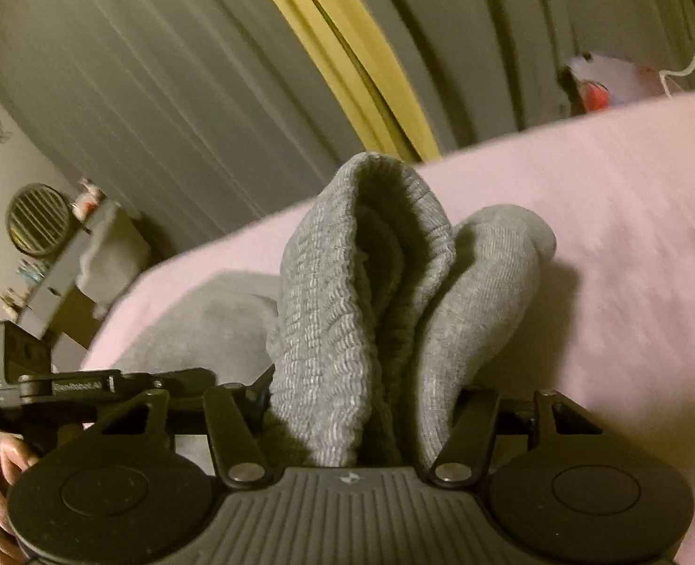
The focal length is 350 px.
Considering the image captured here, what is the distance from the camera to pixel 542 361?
0.221 metres

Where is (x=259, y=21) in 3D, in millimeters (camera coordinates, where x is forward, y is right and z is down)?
(874, -290, -848)

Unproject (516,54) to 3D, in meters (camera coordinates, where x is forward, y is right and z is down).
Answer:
(0.833, 0.528, -0.723)

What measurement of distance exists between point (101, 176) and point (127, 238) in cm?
42.8

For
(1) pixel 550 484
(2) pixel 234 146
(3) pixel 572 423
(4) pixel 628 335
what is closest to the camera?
(1) pixel 550 484

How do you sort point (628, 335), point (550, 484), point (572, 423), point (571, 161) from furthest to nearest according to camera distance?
1. point (571, 161)
2. point (628, 335)
3. point (572, 423)
4. point (550, 484)

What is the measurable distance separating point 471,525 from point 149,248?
6.282 ft

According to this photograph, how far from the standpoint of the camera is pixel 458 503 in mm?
47

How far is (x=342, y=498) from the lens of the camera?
50 mm

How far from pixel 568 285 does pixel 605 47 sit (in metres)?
1.127

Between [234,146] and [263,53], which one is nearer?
[263,53]

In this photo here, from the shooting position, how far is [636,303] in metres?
0.195

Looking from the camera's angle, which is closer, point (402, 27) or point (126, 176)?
point (402, 27)

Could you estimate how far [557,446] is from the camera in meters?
0.057

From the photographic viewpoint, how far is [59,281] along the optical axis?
1308mm

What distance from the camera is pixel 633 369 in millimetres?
175

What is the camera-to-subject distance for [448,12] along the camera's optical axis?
78.3cm

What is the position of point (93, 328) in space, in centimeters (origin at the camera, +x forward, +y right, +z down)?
(144.8, -131.7, 23.3)

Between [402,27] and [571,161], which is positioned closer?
[571,161]

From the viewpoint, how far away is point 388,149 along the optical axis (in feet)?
3.766

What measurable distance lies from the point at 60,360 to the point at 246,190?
1234mm

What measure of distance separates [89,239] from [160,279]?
1.124m

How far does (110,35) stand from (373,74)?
106.3 cm
